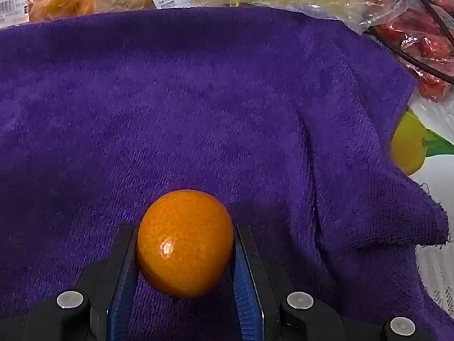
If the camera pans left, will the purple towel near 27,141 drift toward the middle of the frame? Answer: yes
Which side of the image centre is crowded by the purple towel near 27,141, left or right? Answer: left
